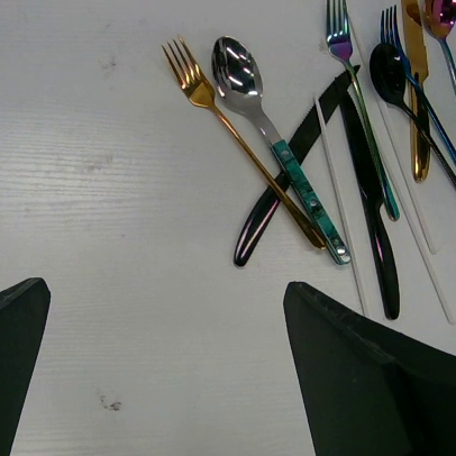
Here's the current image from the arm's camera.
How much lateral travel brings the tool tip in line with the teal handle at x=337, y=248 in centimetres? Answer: Around 13.1 cm right.
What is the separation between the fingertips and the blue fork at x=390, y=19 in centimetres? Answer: 39.2 cm, roughly.
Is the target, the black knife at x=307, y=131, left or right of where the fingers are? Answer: Right, judging by the image.
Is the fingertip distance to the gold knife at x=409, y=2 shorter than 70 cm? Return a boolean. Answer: True
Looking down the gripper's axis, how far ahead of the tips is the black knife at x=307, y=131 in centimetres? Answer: 22.9 cm from the fingertips.
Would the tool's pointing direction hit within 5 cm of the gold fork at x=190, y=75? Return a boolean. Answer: False
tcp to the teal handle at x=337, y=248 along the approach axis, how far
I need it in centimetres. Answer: Estimated 13.9 cm.
